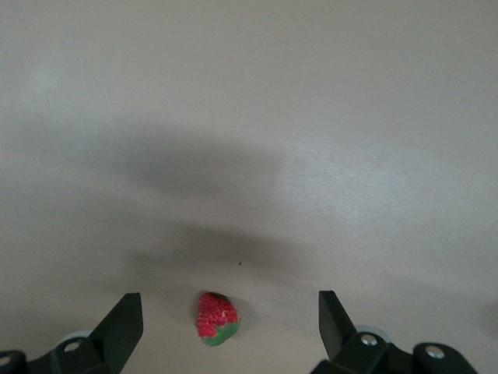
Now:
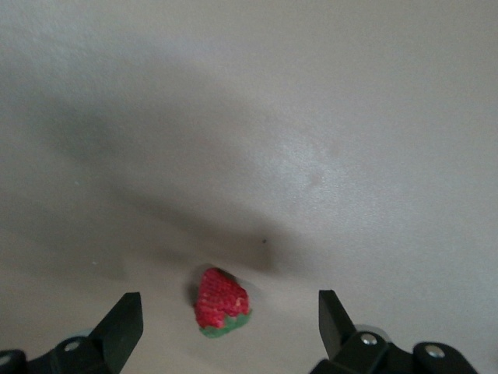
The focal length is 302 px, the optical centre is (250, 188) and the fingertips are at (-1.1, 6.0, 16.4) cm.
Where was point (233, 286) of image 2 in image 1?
[220, 303]
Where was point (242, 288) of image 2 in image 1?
[229, 304]
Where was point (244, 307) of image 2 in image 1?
[230, 317]
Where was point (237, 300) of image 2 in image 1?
[222, 312]
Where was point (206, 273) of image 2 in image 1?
[201, 297]
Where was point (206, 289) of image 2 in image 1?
[201, 309]
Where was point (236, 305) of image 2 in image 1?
[222, 317]
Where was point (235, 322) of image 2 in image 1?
[224, 330]
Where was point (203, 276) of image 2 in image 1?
[198, 300]
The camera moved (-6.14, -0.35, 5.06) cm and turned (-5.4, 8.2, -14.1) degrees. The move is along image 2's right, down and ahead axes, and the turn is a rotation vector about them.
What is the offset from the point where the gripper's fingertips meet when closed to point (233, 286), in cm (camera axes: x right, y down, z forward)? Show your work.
Match in image 1: (220, 303)
Lens distortion: small
Corrected for the turn = (220, 303) rotated by (5.4, -8.2, 14.1) degrees = (153, 259)
Disparity in x = 153 - 233 = -80 px
Pixels from centre = 153 - 250 = -97 px
Depth = (focal length * move right - pixels from centre * move ahead) / disparity = (302 * (-6.14) - (-97) * 5.06) / (-80) = (-1854.28 - (-490.82)) / (-80) = -1363.46 / (-80) = 17.0 cm
Right of the camera = (x - centre x) * depth / focal length = (233 - 250) * 17.0 / 302 = -1.0 cm
Down from the camera = (y - centre y) * depth / focal length = (286 - 188) * 17.0 / 302 = 5.5 cm
From the fingertips = (right, down, depth) - fingertips = (-1.0, 5.5, 17.0) - (-1.1, 6.0, 16.4) = (0.1, -0.5, 0.6) cm
Between the fingers? maybe
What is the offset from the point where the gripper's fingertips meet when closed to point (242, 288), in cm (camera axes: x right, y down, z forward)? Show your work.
Match in image 1: (229, 304)
Lens distortion: small
Corrected for the turn = (229, 304) rotated by (5.4, -8.2, 14.1) degrees = (162, 261)
Disparity in x = 162 - 242 = -80 px
Pixels from centre = 162 - 250 = -88 px
Depth = (focal length * move right - pixels from centre * move ahead) / disparity = (302 * (-6.14) - (-88) * 5.06) / (-80) = (-1854.28 - (-445.28)) / (-80) = -1409 / (-80) = 17.6 cm
Right of the camera = (x - centre x) * depth / focal length = (242 - 250) * 17.6 / 302 = -0.5 cm
Down from the camera = (y - centre y) * depth / focal length = (288 - 188) * 17.6 / 302 = 5.8 cm
From the fingertips = (right, down, depth) - fingertips = (-0.5, 5.8, 17.6) - (-1.1, 6.0, 16.4) = (0.6, -0.2, 1.2) cm
Between the fingers? maybe
